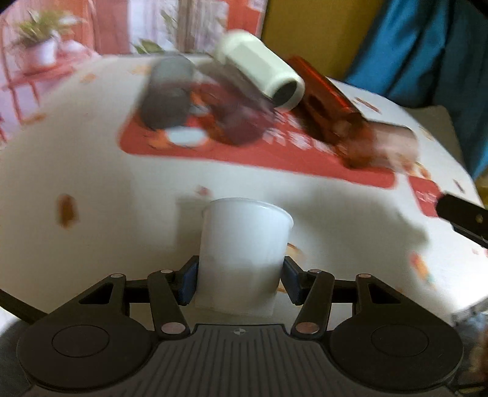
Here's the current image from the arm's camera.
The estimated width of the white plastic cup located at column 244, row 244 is 4.8 centimetres.
